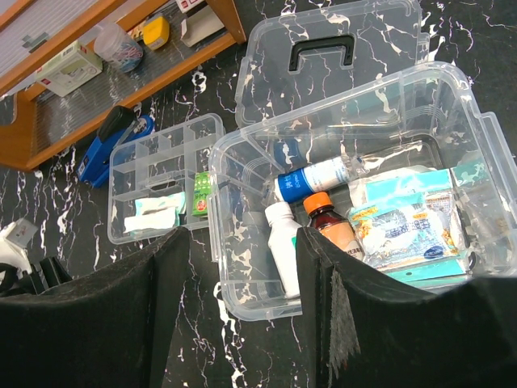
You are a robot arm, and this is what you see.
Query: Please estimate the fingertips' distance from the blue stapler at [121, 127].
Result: 40.5 cm, roughly.
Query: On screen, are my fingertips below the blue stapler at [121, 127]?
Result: Yes.
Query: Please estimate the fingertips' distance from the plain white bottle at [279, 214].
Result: 20.5 cm, roughly.
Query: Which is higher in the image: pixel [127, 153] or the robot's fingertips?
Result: In the image, pixel [127, 153] appears higher than the robot's fingertips.
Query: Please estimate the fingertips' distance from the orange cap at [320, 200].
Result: 20.1 cm, roughly.
